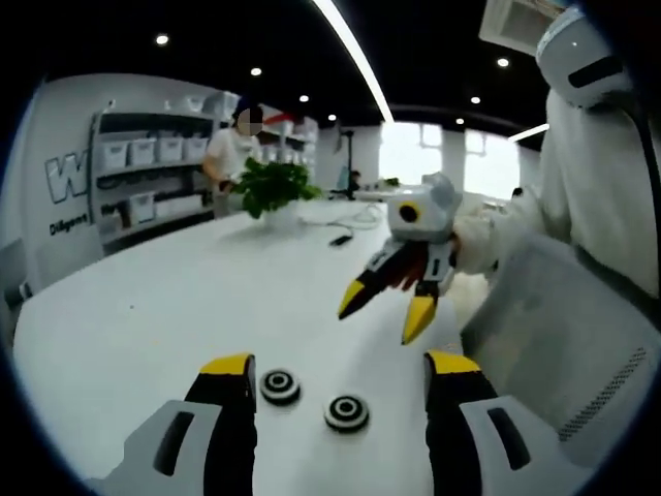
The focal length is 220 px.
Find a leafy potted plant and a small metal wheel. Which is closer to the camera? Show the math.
Leafy potted plant: at (272, 188), depth ≈ 75.4 cm
Small metal wheel: at (279, 384), depth ≈ 18.9 cm
Compare the depths: 18.9 < 75.4
Answer: small metal wheel
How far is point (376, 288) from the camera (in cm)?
24.4
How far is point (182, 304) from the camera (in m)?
0.34
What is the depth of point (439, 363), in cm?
8.6
